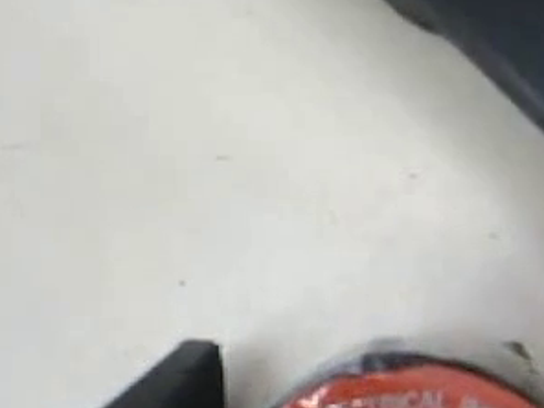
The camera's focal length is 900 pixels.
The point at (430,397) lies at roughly 9.8 cm from the camera.
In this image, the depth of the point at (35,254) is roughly 13.1 cm.
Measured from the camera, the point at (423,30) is 12.9 cm away.
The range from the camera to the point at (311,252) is 12.5 cm.
